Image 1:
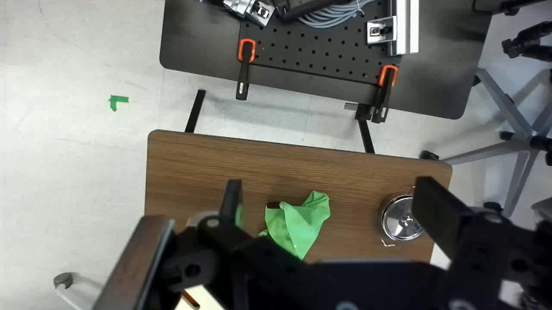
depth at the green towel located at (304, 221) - 0.645 metres
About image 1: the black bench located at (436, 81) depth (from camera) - 0.626 metres
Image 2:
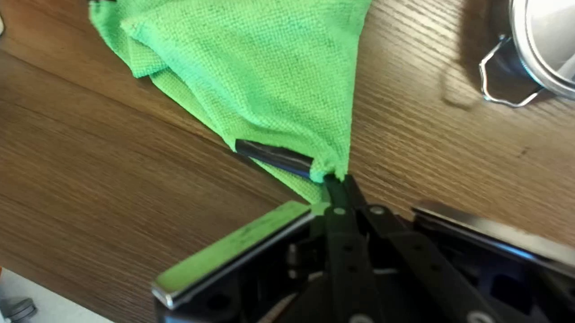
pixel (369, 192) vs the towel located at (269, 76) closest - the towel located at (269, 76)
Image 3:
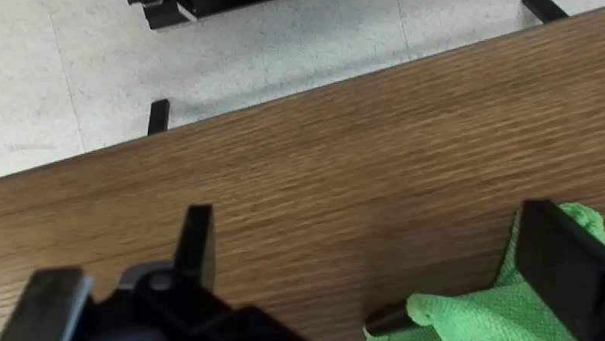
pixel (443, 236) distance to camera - 0.303 metres
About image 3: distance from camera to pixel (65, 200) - 0.311 metres
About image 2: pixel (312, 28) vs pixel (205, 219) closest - pixel (312, 28)
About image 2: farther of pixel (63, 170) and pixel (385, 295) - pixel (63, 170)
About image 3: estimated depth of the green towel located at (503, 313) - 0.292 metres
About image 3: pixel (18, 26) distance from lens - 1.069 metres
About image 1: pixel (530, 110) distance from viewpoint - 1.396 metres
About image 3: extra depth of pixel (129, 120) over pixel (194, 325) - 0.975 metres
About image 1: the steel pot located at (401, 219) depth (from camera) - 0.667 metres
